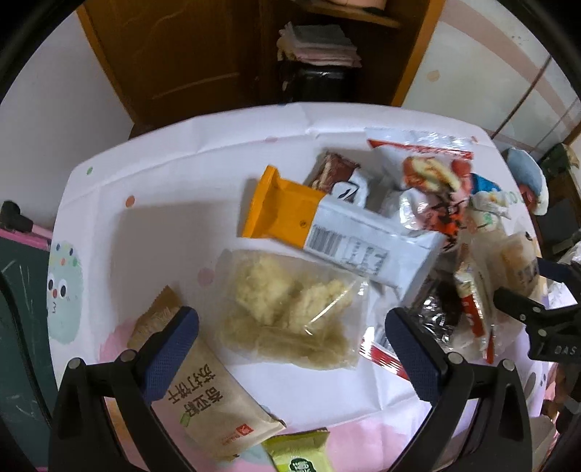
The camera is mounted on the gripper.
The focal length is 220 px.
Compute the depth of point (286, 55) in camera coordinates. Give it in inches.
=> Around 25.1 in.
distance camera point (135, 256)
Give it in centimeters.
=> Somewhere near 15.4 cm.
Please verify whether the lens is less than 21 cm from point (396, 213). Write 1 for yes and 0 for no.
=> 1
